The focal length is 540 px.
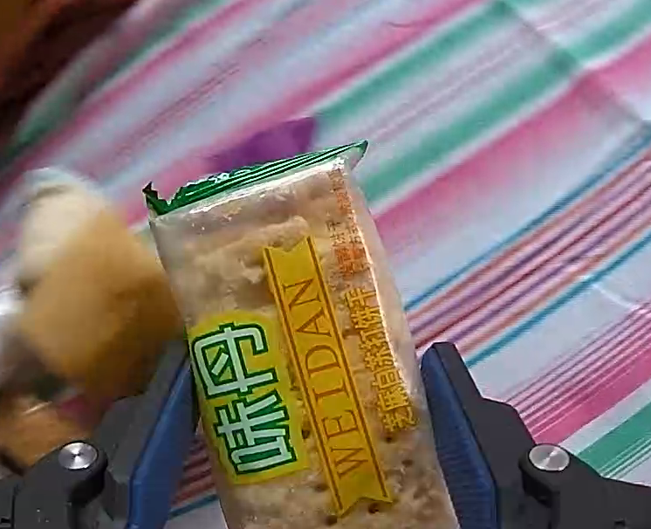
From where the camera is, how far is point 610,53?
227 millimetres

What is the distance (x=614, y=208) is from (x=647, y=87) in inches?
2.72

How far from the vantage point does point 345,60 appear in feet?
0.943

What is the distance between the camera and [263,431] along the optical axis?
109mm

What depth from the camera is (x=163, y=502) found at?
0.083 metres

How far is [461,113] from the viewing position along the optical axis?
9.75 inches

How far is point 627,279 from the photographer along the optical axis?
0.624ft

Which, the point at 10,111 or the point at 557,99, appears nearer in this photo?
the point at 557,99

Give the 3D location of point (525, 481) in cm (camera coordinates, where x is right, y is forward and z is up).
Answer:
(3.2, 7.6, -3.5)

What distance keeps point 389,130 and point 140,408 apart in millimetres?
203

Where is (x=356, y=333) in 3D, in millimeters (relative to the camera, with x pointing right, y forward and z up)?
(6, 112, -15)

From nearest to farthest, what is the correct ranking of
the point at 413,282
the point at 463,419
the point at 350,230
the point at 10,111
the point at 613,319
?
the point at 463,419 < the point at 350,230 < the point at 613,319 < the point at 413,282 < the point at 10,111

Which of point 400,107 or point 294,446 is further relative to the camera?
point 400,107

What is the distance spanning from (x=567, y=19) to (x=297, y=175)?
0.702 ft

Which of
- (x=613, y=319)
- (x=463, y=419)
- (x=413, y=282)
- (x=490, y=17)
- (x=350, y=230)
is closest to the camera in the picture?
(x=463, y=419)

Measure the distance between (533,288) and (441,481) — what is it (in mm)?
119

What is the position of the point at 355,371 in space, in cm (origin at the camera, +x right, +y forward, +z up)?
(0.6, 11.1, -2.2)

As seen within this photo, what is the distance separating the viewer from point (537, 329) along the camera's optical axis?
0.650ft

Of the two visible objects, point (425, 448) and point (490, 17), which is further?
point (490, 17)

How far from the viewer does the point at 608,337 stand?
18.5 centimetres

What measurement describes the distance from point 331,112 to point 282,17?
0.096 metres

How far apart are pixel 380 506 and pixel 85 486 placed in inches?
2.42

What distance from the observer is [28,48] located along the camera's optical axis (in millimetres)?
364
